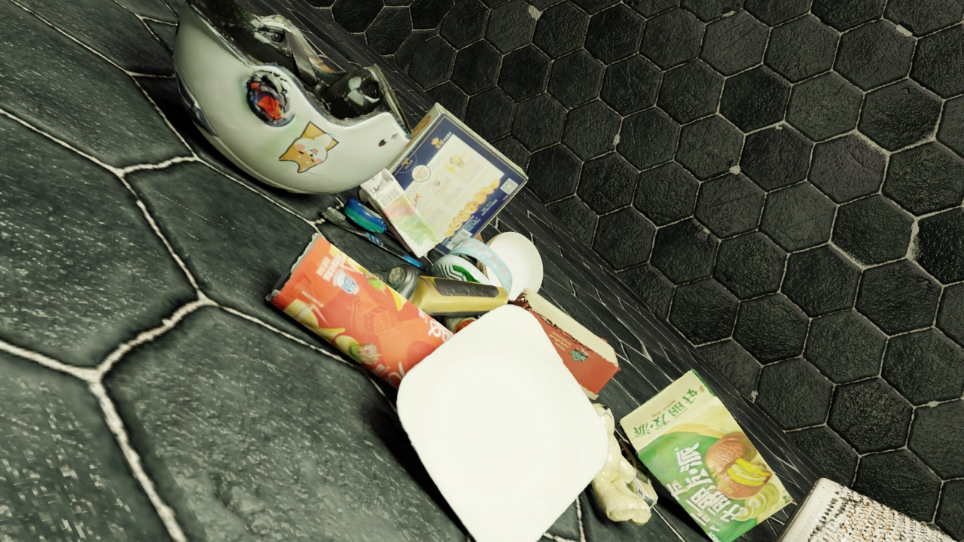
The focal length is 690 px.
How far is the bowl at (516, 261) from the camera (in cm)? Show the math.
Edges: (510, 231), (535, 292)
Real span ≈ 10.6 cm
Span in the image = √((535 − 510)² + (292 − 231)²) = 66 px
Distance from the camera = focal length × real span ÷ span in the image = 690 × 10.6 ÷ 66 = 110.8 cm
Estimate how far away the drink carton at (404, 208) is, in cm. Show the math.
Edges: (370, 178), (429, 251)
Real span ≈ 12.6 cm
Span in the image = √((429 − 370)² + (251 − 178)²) = 94 px
Distance from the camera = focal length × real span ÷ span in the image = 690 × 12.6 ÷ 94 = 92.5 cm
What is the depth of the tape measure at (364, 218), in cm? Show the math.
Edges: (345, 204), (385, 231)
Real span ≈ 6.3 cm
Span in the image = √((385 − 345)² + (231 − 204)²) = 48 px
Distance from the camera = focal length × real span ÷ span in the image = 690 × 6.3 ÷ 48 = 90.6 cm
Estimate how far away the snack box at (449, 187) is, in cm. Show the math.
Edges: (412, 131), (503, 208)
Real span ≈ 17.7 cm
Span in the image = √((503 − 412)² + (208 − 131)²) = 119 px
Distance from the camera = focal length × real span ÷ span in the image = 690 × 17.7 ÷ 119 = 102.6 cm
